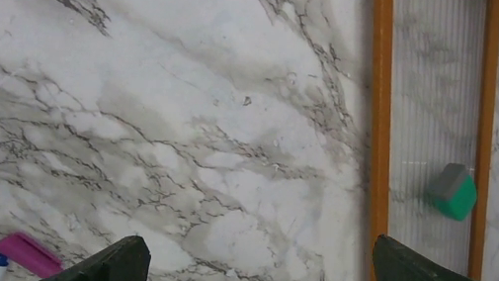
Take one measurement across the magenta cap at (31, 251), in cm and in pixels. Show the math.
Actual size ~ 1.5 cm
Endpoints: (23, 265), (38, 242)
Apparent size = sqrt((38 - 23)**2 + (265 - 242)**2) = 27 px
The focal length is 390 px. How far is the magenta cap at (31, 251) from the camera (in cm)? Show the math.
Depth = focal length * actual size / apparent size = 390 * 1.5 / 27 = 21.7 cm
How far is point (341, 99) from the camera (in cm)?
33.9
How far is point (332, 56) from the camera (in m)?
0.326
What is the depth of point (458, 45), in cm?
41.2
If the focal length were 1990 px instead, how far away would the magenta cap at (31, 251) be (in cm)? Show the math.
Depth = focal length * actual size / apparent size = 1990 * 1.5 / 27 = 110.6 cm
